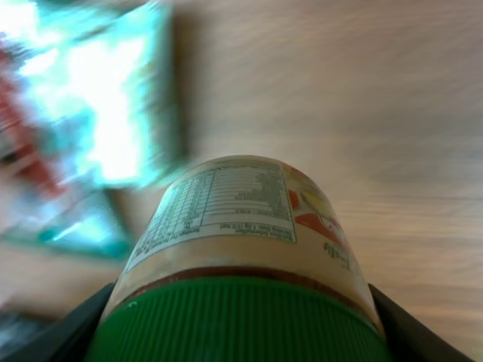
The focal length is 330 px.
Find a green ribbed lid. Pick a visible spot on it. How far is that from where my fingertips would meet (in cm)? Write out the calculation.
Where the fingertips would meet: pixel (240, 299), depth ≈ 9.5 cm
Green ribbed lid: pixel (220, 318), depth ≈ 5.6 cm
Ahead = object depth - fingertip depth = 5.6 - 9.5 = -3.9 cm
Right of the fingertips ≈ -0.3 cm
Down from the fingertips ≈ -1.1 cm
Distance = sqrt(ahead^2 + right^2 + down^2) = sqrt((-3.9)^2 + (-0.3)^2 + (-1.1)^2) = 4.1 cm
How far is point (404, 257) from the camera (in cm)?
22.0
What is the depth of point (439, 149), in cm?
17.3
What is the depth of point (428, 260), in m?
0.21
